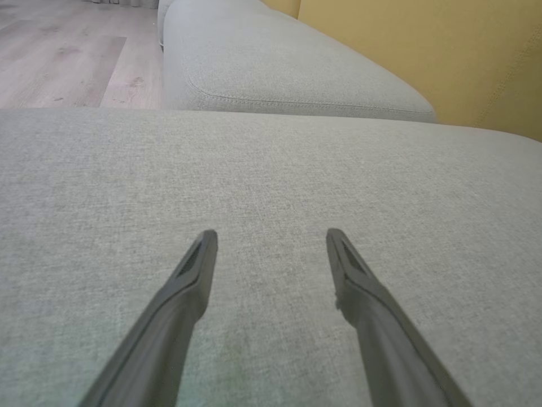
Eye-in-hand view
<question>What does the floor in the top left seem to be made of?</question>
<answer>It seems to be made of light wood or wood-look planks.</answer>
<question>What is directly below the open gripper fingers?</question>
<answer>A grey cushioned seat</answer>
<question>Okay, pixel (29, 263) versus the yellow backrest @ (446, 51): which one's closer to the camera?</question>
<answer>pixel (29, 263)</answer>
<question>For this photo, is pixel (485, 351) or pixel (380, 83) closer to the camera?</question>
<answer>pixel (485, 351)</answer>
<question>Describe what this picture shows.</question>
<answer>Two dark gripper fingers are held open over an empty grey upholstered sofa with a yellow section behind it and a pale floor in the top left.</answer>
